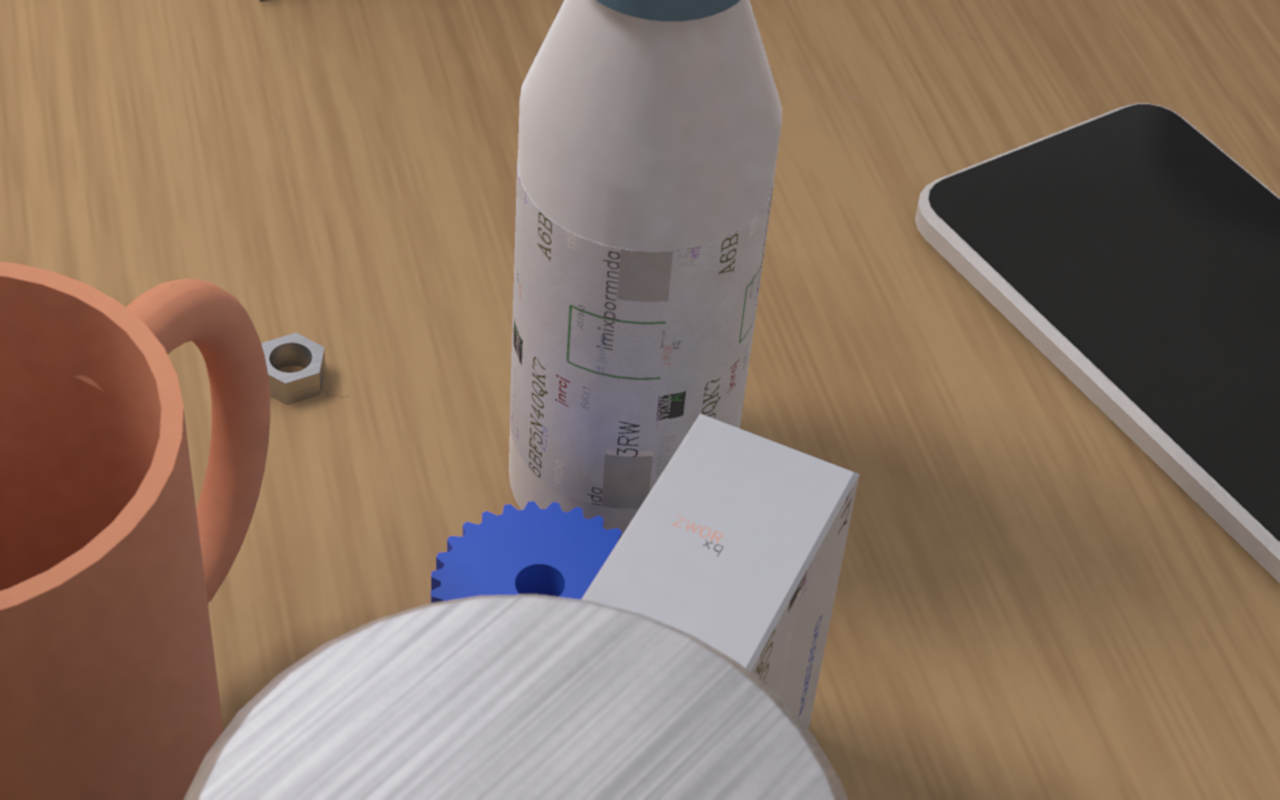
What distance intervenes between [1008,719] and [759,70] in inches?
5.18

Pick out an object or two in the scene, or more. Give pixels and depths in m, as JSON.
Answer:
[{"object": "mug", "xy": [139, 585], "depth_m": 0.299}]

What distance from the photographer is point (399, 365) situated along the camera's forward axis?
467mm

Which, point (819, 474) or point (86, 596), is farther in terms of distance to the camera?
point (819, 474)

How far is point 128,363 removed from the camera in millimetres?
322

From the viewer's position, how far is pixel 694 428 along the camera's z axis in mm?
361

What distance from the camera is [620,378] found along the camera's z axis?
1.304 ft

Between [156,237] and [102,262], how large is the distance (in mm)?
14

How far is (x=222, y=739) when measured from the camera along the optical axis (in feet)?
0.713

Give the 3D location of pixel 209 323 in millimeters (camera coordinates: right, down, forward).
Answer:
(-68, -12, 350)

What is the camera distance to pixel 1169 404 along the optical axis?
0.461 metres

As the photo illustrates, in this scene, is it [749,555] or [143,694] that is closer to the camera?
[143,694]

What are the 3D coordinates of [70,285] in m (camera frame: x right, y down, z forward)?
(-0.083, -0.017, 0.323)

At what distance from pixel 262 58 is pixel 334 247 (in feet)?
0.231

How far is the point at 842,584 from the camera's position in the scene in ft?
1.419

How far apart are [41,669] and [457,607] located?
8.9cm

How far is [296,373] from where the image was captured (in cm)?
45.4

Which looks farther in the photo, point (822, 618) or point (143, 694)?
point (822, 618)
